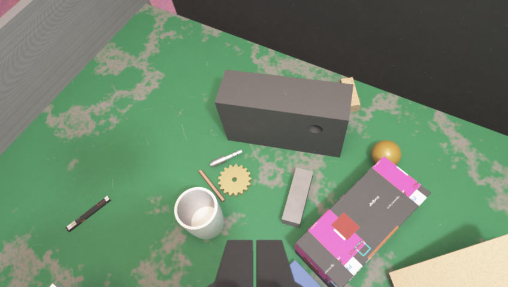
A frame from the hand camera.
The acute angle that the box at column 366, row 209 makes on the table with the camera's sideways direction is 42°.
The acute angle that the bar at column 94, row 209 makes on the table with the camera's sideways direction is 41°.
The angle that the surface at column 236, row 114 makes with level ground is 90°.
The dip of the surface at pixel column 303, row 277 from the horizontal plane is 0°.
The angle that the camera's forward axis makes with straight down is 29°.
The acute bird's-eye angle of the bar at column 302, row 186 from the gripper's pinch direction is 72°.
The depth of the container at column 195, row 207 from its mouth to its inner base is 64 millimetres.
